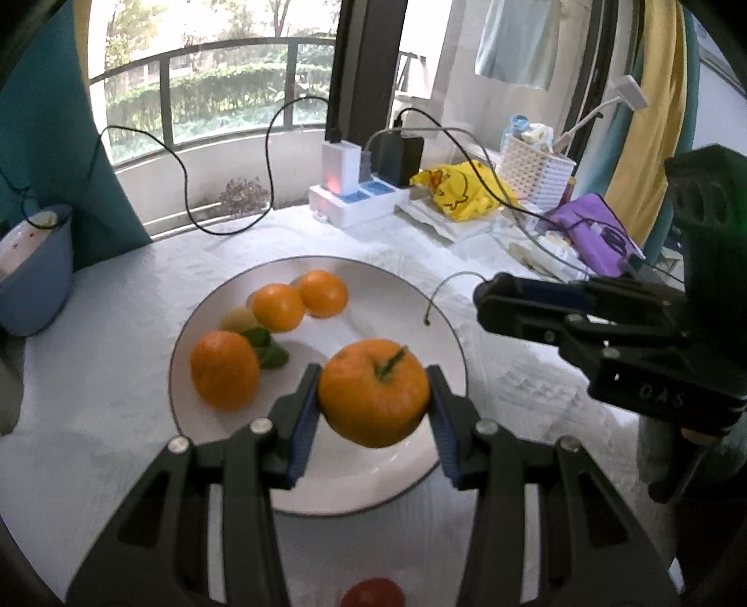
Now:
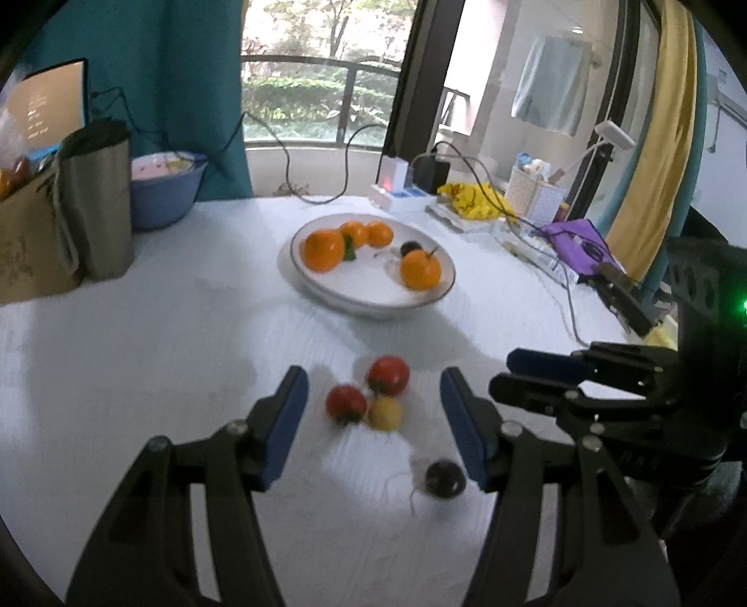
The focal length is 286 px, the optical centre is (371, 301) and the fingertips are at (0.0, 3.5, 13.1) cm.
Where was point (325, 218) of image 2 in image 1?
[233, 283]
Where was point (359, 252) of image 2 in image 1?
[293, 335]
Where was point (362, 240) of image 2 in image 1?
[295, 316]
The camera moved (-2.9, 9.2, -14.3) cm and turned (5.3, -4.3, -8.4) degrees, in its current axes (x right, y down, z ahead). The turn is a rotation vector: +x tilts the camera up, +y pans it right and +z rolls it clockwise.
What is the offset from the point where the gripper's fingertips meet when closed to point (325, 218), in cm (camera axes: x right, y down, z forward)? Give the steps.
Match in image 1: (233, 283)
Lens distortion: small
Without the rotation = (233, 283) rotated by (-5.3, 4.3, 8.4) degrees = (261, 292)
Parallax in y = 292 - 218 = 74 px
Pixels from centre = 292 - 301 = -9 px
Depth = (focal length * move down - pixels from centre * move ahead) / parallax = (286 * 9.2 - (-9) * (-14.3)) / 74 = (2631.2 - 128.7) / 74 = 2502.5 / 74 = 33.8 cm
Right of the camera ~ -5.6 cm
Down from the camera ~ -10.1 cm
Offset = (right, down, depth) - fingertips = (-5.6, -10.1, 33.8) - (0.0, 3.5, 13.1) = (-5.6, -13.6, 20.7) cm
Between the fingers? no
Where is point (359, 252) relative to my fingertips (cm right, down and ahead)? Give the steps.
Match in image 1: (293, 335)
Lens distortion: small
Without the rotation = (293, 335) rotated by (-5.3, 4.3, 8.4) degrees = (309, 351)
Parallax in y = 351 - 252 = 99 px
Pixels from centre = 351 - 301 = 50 px
Depth = (focal length * move down - pixels from centre * move ahead) / parallax = (286 * 9.2 - 50 * (-14.3)) / 99 = (2631.2 - (-715)) / 99 = 3346.2 / 99 = 33.8 cm
Right of the camera = (x - centre x) * depth / focal length = (359 - 371) * 33.8 / 286 = -1.4 cm
Down from the camera = (y - centre y) * depth / focal length = (252 - 301) * 33.8 / 286 = -5.8 cm
Offset = (right, down, depth) - fingertips = (-1.4, -5.8, 33.8) - (0.0, 3.5, 13.1) = (-1.4, -9.3, 20.7) cm
Between the fingers? no
